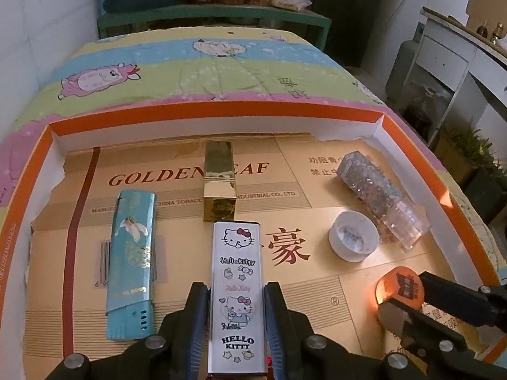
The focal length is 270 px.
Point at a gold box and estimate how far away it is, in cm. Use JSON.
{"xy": [219, 170], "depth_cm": 15.6}
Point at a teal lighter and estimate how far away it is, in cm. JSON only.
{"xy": [131, 277], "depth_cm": 11.6}
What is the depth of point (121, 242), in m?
0.124
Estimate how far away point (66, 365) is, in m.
0.061
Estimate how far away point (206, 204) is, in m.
0.144
